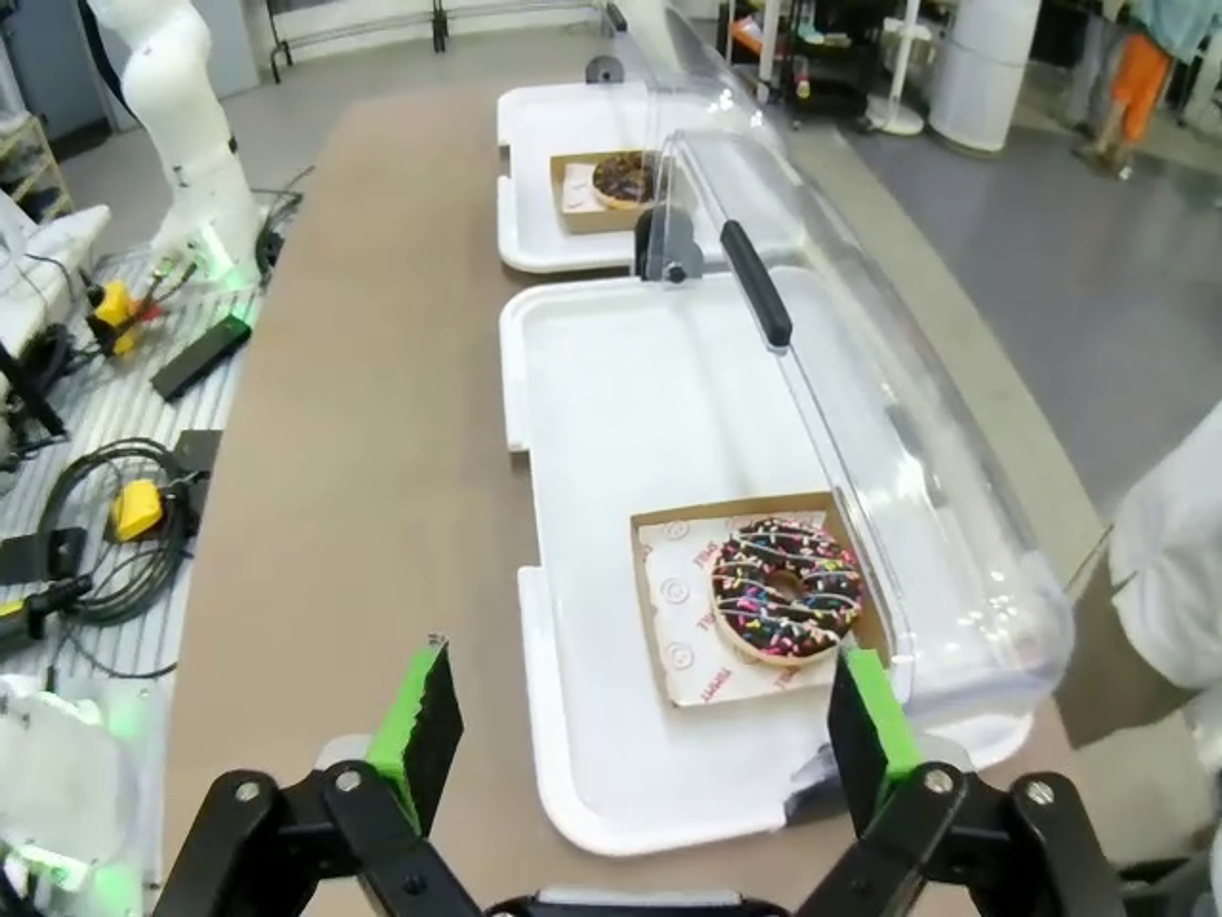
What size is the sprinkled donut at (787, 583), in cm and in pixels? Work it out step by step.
Physical size ≈ 9.2 cm
Edges: (713, 577), (860, 611)
Size in the image = sqrt((860 - 713)^2 + (611 - 577)^2) = 151 px
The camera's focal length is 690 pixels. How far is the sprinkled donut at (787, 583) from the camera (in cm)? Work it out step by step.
Distance = focal length * physical size / size in the image = 690 * 9.2 / 151 = 42.0 cm
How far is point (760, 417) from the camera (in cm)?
52.5
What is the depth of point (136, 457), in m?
0.690
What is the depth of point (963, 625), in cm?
25.6
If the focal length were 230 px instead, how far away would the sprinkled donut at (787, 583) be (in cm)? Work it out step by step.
Distance = focal length * physical size / size in the image = 230 * 9.2 / 151 = 14.0 cm
